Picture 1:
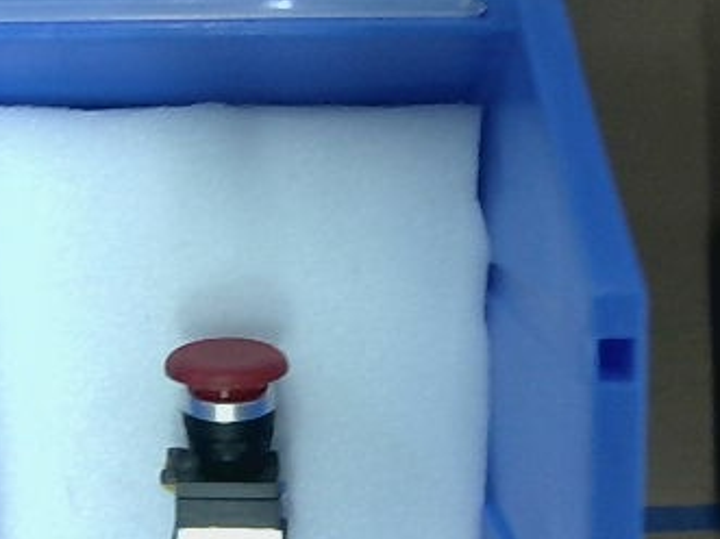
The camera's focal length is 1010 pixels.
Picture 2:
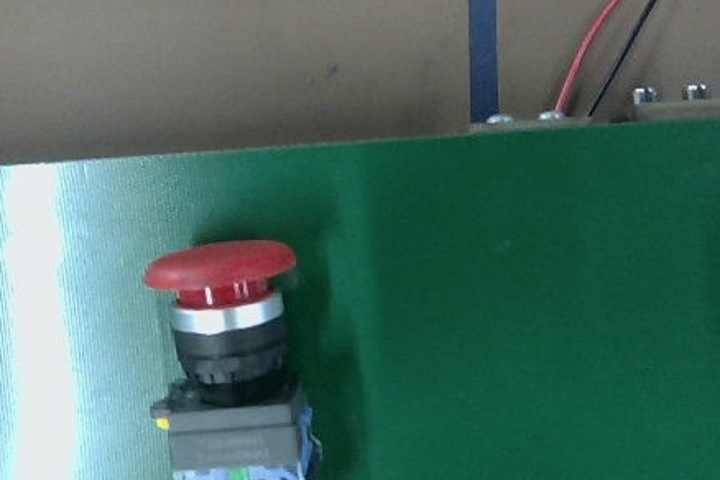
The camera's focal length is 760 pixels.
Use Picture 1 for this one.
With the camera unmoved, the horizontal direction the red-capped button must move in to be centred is right.
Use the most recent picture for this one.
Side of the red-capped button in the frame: left.
